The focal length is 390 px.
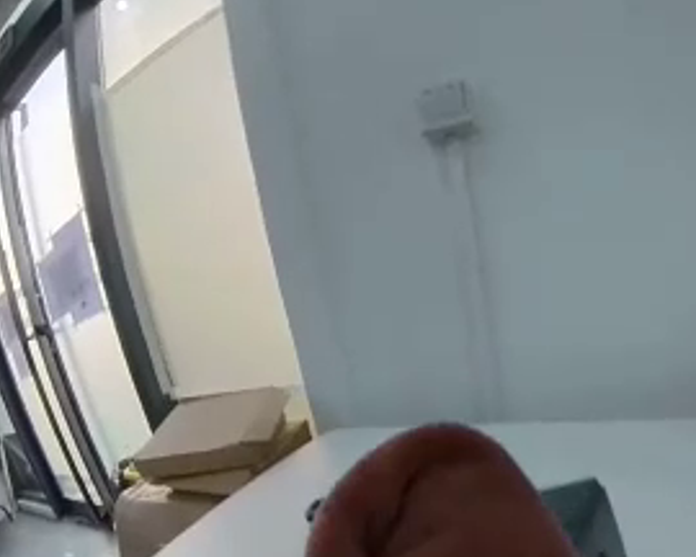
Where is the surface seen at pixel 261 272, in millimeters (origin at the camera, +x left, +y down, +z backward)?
(260, -25, -1210)

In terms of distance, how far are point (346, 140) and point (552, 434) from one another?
0.58 metres

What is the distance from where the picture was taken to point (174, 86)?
1321 mm

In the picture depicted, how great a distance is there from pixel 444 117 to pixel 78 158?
1460 millimetres

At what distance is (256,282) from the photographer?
122.3cm

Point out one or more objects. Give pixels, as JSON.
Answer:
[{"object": "reddish-brown cloth", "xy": [429, 545]}]

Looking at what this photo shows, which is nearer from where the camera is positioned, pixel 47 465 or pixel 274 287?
pixel 274 287

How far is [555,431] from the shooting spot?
1.524 ft

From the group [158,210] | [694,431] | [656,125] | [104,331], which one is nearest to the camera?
[694,431]

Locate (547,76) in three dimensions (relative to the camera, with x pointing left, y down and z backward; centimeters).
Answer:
(-29.0, -32.9, -57.1)

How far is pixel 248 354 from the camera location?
127.1cm

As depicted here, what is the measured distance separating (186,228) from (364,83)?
863mm

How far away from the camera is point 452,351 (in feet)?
2.12

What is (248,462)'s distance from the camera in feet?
1.90

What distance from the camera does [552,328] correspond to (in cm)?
57.9

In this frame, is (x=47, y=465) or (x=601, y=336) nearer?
(x=601, y=336)

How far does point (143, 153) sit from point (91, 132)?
0.30 meters

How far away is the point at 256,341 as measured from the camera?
4.101ft
